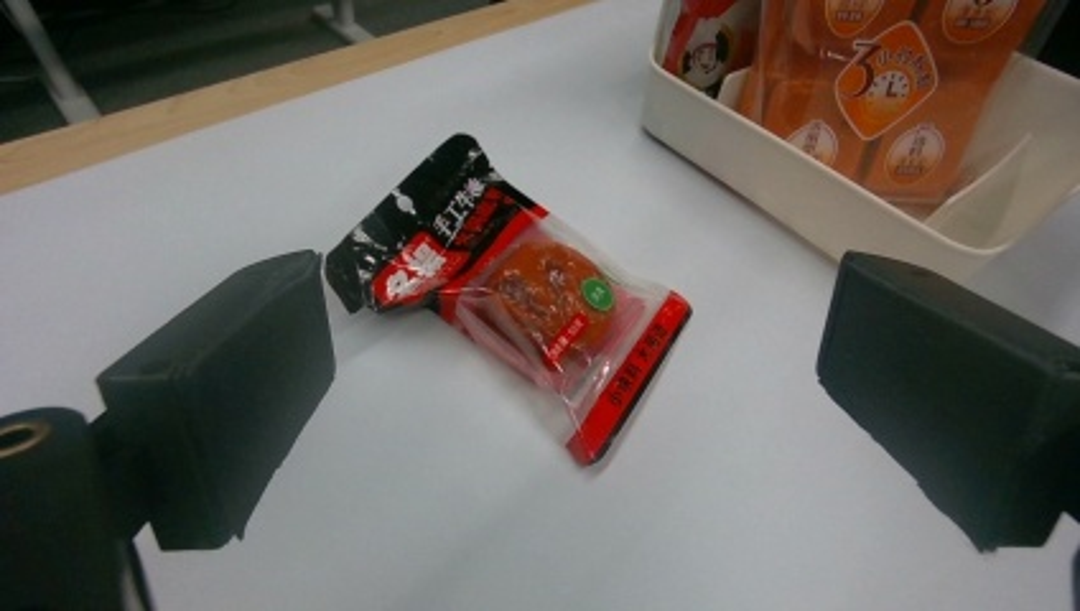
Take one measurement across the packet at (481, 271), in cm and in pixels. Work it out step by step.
Actual size ≈ 14.5 cm
Opposite edges: (379, 204), (647, 380)
Size in the image = √((647 - 379)² + (380 - 204)²) = 321 px
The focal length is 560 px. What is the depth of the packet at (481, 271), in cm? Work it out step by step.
Distance from the camera = focal length × actual size / size in the image = 560 × 14.5 / 321 = 25.3 cm
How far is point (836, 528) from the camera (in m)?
0.219
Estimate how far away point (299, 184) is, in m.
0.307
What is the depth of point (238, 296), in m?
0.075
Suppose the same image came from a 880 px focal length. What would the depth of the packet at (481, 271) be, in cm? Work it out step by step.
Distance from the camera = focal length × actual size / size in the image = 880 × 14.5 / 321 = 39.8 cm
